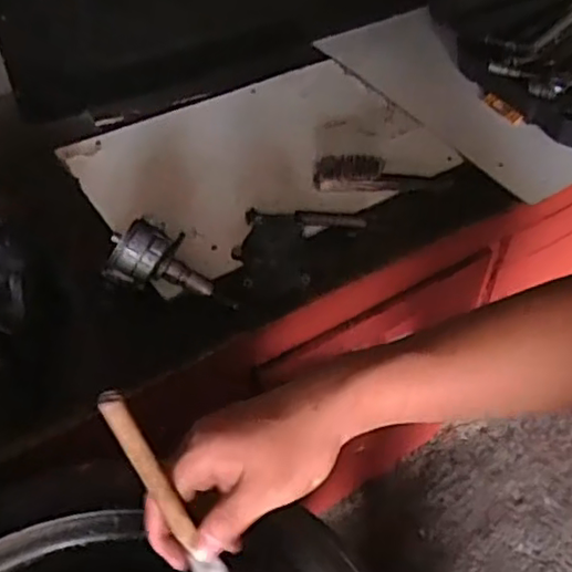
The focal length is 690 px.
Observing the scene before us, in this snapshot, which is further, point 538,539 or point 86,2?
point 538,539

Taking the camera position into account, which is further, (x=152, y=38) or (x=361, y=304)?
(x=152, y=38)

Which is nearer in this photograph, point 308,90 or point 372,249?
point 372,249

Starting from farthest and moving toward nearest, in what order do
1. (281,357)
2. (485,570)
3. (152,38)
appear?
(485,570)
(152,38)
(281,357)

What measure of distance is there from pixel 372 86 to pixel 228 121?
0.277m

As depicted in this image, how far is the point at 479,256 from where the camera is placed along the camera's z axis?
107.6 cm

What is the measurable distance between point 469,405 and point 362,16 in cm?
125.0

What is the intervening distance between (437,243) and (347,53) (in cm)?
46.1

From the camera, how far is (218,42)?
1.220 metres

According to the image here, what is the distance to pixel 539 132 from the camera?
3.597 feet

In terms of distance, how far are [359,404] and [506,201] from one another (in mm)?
722

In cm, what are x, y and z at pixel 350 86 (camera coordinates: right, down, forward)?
(11.6, -35.3, 120.3)

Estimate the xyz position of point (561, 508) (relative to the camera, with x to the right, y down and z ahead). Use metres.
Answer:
(0.567, 0.454, 1.386)

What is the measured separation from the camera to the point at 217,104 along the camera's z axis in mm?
1140

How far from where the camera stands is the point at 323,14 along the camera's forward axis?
4.828 ft

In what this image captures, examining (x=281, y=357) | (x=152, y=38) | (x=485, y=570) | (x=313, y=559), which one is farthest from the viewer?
(x=485, y=570)

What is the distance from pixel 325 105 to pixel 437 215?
0.974ft

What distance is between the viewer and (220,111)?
1130mm

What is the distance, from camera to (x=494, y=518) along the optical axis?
1.372 m

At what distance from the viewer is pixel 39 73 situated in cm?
107.7

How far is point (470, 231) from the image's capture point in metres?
1.007

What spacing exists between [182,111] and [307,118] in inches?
7.91

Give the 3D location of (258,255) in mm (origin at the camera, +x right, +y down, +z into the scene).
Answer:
(-33, -42, 917)
